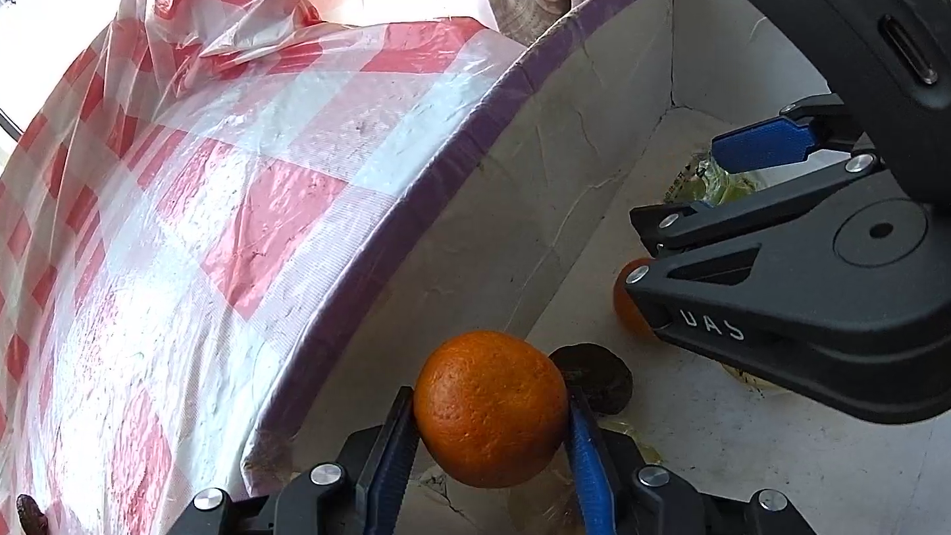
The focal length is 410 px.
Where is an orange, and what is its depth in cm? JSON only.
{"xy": [488, 395], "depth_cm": 9.7}
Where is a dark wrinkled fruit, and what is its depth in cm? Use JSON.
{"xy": [590, 368], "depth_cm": 16.4}
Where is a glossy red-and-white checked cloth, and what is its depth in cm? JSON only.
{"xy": [174, 228], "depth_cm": 15.9}
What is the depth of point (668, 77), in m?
0.218
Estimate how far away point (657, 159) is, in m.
0.228
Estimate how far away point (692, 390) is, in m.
0.168
